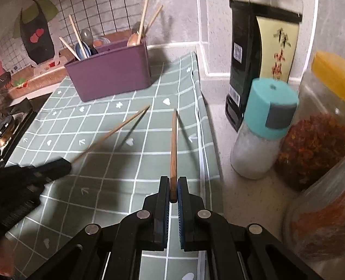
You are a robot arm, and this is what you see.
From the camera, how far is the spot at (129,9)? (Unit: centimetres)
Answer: 32.4 cm
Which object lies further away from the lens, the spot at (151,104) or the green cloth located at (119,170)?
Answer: the spot at (151,104)
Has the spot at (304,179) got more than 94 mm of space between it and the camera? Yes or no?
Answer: yes
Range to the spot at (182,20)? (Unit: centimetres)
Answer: 34.8 cm
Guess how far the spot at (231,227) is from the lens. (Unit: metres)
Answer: 0.071 m
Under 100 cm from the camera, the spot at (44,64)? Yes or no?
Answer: yes
